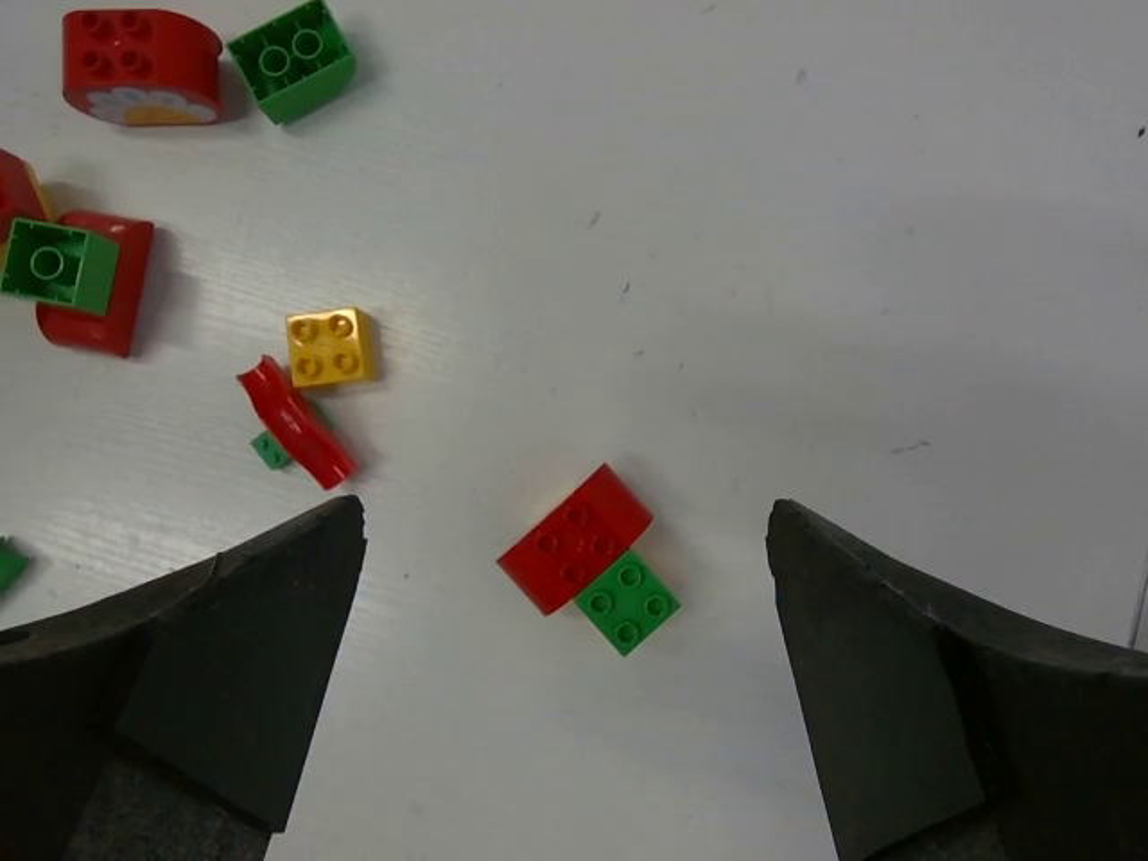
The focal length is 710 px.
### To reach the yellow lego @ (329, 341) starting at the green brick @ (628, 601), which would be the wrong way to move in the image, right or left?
right

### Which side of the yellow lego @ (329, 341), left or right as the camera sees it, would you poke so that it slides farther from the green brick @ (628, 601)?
right

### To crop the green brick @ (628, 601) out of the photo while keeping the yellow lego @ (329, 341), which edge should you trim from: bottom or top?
bottom

